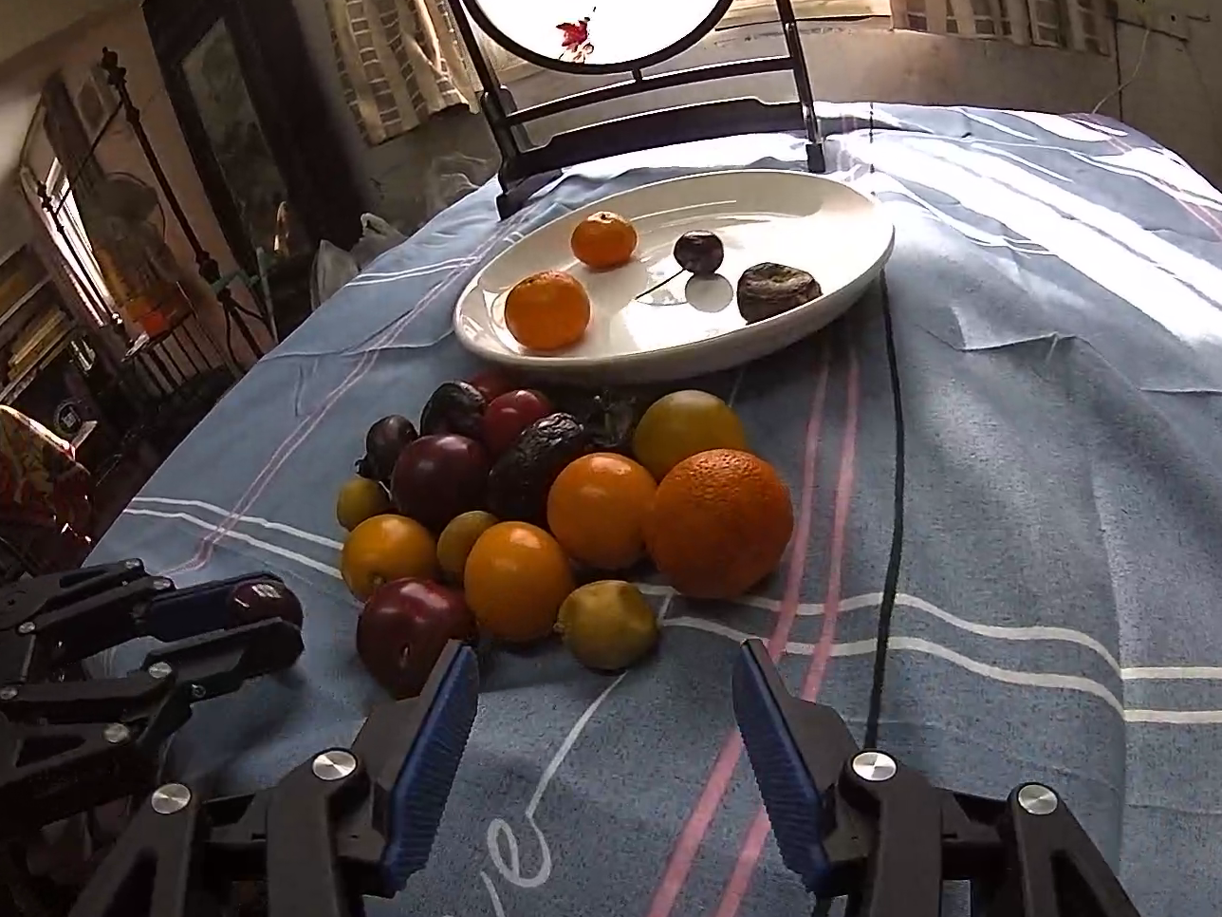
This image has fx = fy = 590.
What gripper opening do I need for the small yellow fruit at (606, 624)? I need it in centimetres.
3
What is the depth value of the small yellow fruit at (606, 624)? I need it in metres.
0.16
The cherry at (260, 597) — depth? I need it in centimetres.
17
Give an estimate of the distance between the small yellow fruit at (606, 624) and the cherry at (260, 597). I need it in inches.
5
